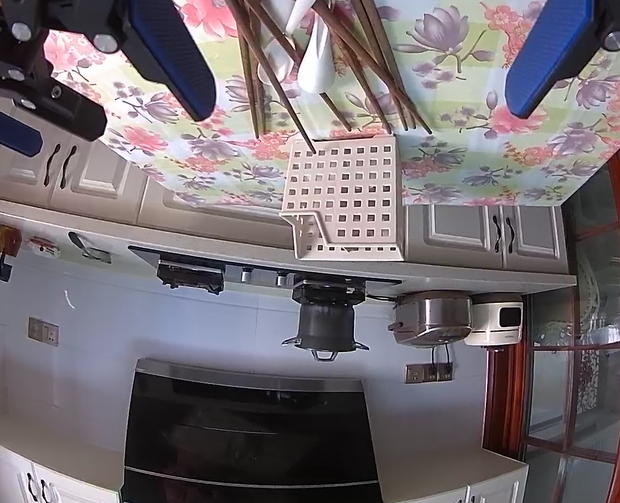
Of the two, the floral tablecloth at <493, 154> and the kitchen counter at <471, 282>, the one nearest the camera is the floral tablecloth.
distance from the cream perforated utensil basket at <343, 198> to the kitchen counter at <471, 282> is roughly 81 cm
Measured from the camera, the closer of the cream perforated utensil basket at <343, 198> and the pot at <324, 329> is the cream perforated utensil basket.
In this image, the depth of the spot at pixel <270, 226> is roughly 92 cm.
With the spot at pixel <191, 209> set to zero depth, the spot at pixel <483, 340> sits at 40 cm.
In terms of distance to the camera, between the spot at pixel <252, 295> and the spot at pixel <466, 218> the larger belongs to the spot at pixel <252, 295>.
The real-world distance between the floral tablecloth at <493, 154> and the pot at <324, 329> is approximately 82 cm.
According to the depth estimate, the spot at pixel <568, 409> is 115 cm from the camera.
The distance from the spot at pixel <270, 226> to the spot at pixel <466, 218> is 62 cm.
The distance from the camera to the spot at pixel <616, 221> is 103 cm.
